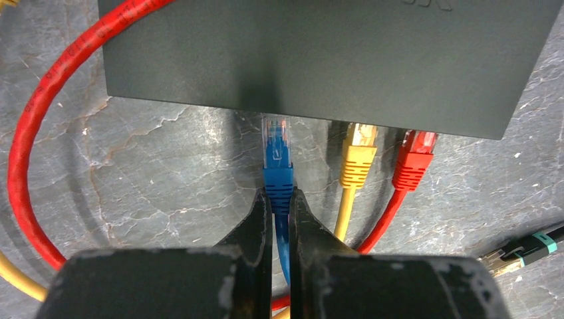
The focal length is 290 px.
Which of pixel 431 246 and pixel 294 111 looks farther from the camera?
pixel 431 246

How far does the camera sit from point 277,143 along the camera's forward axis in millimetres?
118

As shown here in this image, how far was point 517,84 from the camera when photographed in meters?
0.114

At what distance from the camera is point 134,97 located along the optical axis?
0.337 feet

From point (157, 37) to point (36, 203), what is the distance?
11.4 cm

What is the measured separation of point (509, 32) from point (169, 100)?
12.9 cm

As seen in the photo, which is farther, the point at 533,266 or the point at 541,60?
the point at 533,266

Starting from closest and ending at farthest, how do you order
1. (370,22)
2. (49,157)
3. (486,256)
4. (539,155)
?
(370,22) → (49,157) → (539,155) → (486,256)

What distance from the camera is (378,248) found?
173 millimetres

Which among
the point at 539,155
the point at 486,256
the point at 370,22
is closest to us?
the point at 370,22

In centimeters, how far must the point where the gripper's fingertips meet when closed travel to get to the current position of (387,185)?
5.7

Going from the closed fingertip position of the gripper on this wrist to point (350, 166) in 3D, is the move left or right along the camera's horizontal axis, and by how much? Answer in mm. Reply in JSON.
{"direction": "right", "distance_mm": 31}

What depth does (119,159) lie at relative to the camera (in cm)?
13.8

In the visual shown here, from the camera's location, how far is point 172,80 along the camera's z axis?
0.102m

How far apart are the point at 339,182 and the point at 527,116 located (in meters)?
0.104

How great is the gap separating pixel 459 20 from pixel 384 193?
8.8 centimetres

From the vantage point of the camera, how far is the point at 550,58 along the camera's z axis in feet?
0.445

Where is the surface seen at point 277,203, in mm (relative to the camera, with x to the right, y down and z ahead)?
(-4, 18, 123)

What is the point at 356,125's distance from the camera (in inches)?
4.82

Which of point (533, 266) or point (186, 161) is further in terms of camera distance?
point (533, 266)

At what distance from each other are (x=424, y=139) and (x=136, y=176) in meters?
0.138

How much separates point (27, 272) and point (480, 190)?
25.8 centimetres

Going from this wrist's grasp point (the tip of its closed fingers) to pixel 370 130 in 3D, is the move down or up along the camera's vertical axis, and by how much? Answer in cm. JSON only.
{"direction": "up", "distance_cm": 3.1}

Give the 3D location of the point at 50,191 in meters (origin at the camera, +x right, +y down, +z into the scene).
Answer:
(-0.117, 0.015, 0.141)

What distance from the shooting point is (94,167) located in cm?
13.8

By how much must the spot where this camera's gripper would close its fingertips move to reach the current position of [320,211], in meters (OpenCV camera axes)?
(0.021, 0.010, 0.010)

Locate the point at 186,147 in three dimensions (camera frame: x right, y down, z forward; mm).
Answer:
(-48, -7, 138)
